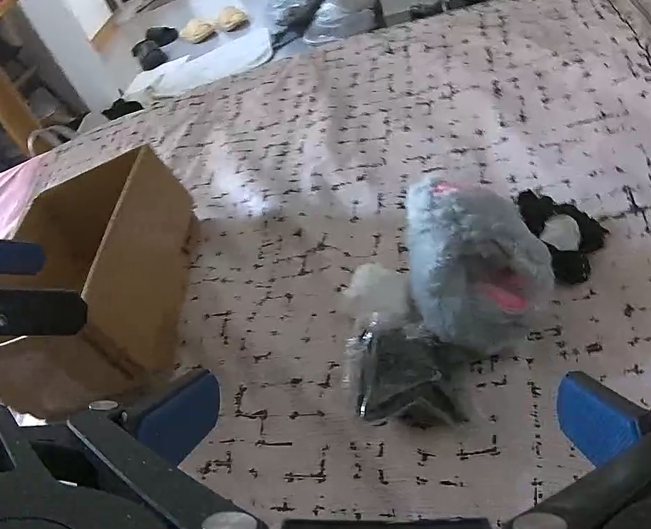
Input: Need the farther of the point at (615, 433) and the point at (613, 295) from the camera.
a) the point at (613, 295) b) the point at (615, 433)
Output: a) the point at (613, 295)
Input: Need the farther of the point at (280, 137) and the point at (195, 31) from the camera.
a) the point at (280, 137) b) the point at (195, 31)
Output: b) the point at (195, 31)
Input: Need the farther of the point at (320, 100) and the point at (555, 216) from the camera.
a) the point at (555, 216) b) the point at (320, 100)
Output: b) the point at (320, 100)
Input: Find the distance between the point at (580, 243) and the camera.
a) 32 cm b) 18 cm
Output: a) 32 cm
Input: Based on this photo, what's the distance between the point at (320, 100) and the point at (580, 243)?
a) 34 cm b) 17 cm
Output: a) 34 cm
